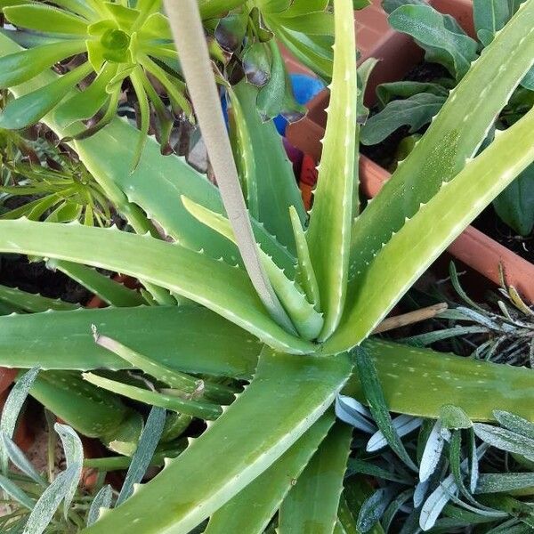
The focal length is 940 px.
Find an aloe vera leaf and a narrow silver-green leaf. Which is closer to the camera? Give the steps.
Aloe vera leaf: pixel (233, 446), depth ≈ 76.1 cm
Narrow silver-green leaf: pixel (143, 453), depth ≈ 88.9 cm
Compare the depths: 76.1 < 88.9
Closer to the camera: aloe vera leaf
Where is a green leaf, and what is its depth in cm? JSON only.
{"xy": [265, 167], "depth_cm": 97.3}
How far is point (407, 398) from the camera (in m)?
0.860
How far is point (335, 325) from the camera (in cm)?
87.2
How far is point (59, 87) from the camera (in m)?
0.854
